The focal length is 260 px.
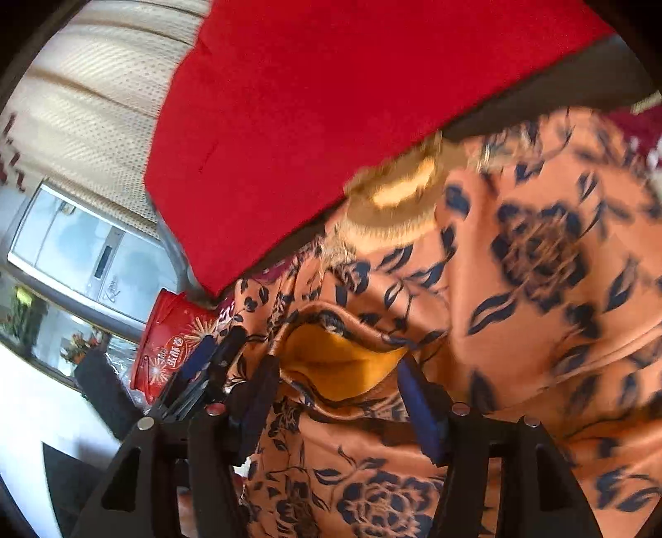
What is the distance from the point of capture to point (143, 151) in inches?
22.77

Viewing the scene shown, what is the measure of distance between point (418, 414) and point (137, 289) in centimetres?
132.8

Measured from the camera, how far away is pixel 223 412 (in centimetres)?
6.3

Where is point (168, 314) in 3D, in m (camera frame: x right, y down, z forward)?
(-0.443, 0.070, 0.569)

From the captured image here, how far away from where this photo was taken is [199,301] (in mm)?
627

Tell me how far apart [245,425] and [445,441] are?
0.06 meters

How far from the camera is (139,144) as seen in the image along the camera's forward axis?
0.55m

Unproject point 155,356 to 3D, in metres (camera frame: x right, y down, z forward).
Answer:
(-0.467, 0.180, 0.524)

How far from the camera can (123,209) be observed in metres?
0.82

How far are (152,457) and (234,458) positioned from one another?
2.4cm

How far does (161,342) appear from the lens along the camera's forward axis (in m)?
0.54

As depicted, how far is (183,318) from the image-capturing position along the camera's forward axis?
586 millimetres

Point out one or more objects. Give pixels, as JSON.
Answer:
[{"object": "garment", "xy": [344, 364]}, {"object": "red printed tub", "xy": [174, 344]}]

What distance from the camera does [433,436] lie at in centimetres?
6.1
